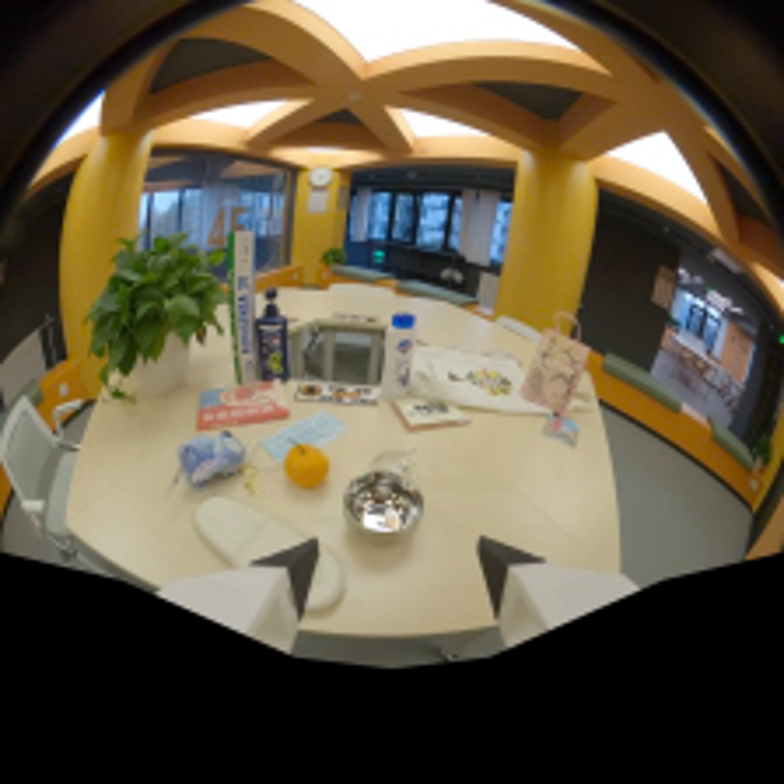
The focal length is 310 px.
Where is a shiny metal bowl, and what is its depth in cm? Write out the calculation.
Position in the image: (383, 502)
Edges: (344, 502), (421, 502)
Apparent size = 421 - 344 = 77 px
True size ≈ 10.7 cm
Depth = focal length × true size / apparent size = 310 × 10.7 / 77 = 43.1 cm
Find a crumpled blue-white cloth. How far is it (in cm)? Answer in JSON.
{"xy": [211, 460], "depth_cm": 42.3}
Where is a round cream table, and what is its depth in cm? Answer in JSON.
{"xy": [509, 481], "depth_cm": 53.9}
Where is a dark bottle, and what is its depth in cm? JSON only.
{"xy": [271, 337], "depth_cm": 67.8}
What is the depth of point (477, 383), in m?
0.873
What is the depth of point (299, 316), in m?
1.229
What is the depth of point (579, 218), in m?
2.068
